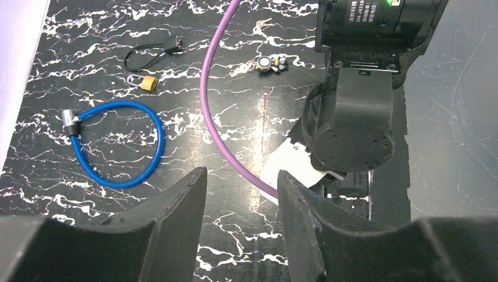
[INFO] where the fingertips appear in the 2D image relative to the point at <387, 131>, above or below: below
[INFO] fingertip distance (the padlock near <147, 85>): 0.436m
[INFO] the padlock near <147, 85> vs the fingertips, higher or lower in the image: higher
